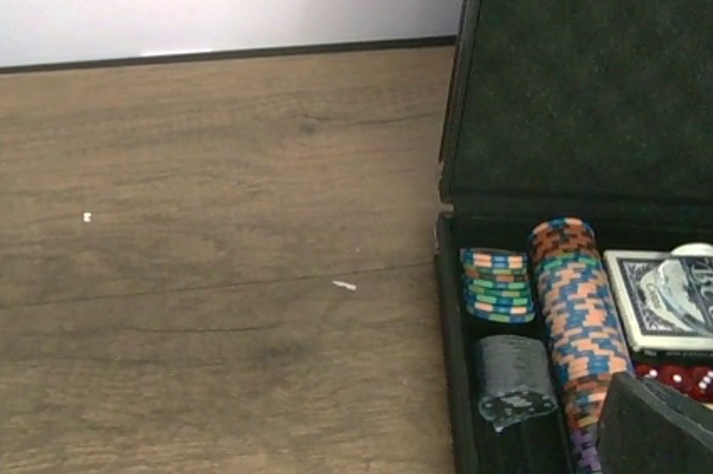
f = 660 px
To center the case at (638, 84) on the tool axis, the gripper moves 20.2 cm to the right and 3.7 cm down.
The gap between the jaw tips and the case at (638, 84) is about 36.2 cm.
